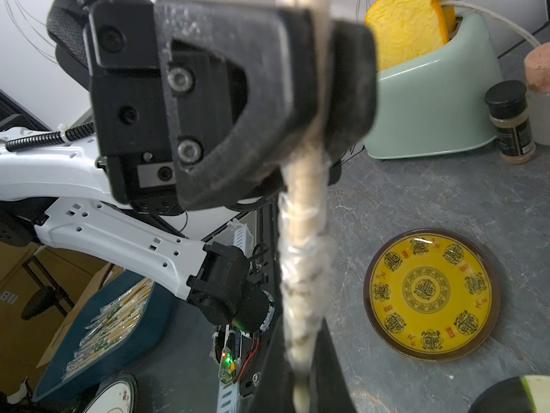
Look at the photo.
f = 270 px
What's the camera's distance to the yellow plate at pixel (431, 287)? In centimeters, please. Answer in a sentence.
Relative to the camera, the yellow plate at pixel (431, 287) sits at a depth of 32.5 centimeters.
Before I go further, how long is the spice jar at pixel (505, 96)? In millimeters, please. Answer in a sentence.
The longest visible dimension of the spice jar at pixel (505, 96) is 108 millimeters.
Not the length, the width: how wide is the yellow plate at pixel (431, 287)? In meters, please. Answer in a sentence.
Width-wise, the yellow plate at pixel (431, 287) comes in at 0.145 meters.
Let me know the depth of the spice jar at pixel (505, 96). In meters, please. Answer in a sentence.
In camera coordinates, the spice jar at pixel (505, 96) has a depth of 0.317 meters.
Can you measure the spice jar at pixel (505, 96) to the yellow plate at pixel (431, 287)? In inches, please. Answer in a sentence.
distance from the spice jar at pixel (505, 96) to the yellow plate at pixel (431, 287) is roughly 9.1 inches
